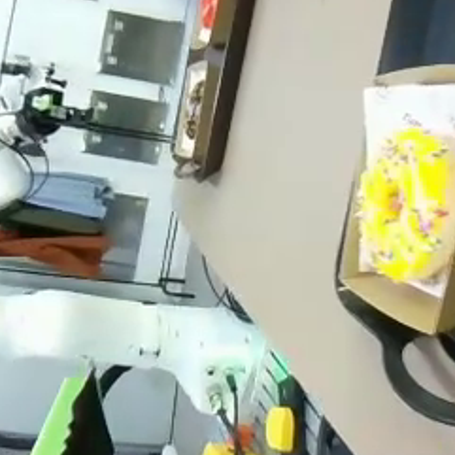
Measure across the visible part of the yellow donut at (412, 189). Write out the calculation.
Actual span ≈ 9.0 cm
Edges: (396, 280), (421, 131)
Span in the image = √((421 − 396)² + (280 − 131)²) = 151 px
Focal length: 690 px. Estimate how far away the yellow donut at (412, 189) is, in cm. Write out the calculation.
Depth = focal length × actual span / span in the image = 690 × 9.0 / 151 = 41.1 cm
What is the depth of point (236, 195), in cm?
86.4
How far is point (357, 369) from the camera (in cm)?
50.5
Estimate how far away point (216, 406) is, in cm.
109.9
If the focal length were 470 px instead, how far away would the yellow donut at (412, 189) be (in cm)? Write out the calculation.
Depth = focal length × actual span / span in the image = 470 × 9.0 / 151 = 28.0 cm
